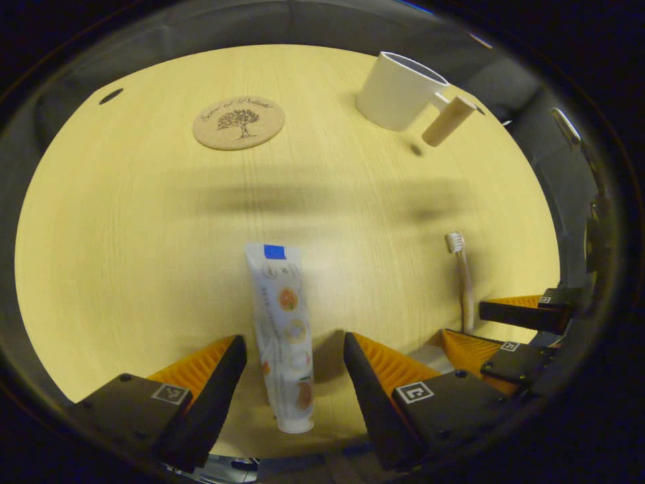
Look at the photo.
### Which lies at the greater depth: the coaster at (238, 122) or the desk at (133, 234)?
coaster

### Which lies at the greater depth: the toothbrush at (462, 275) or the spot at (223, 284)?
toothbrush at (462, 275)

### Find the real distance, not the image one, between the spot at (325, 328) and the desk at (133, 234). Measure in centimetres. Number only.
18.1

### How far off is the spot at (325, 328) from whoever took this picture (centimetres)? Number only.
14.9

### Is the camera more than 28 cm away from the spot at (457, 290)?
Nope.

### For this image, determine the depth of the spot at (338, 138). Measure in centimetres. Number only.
19.3

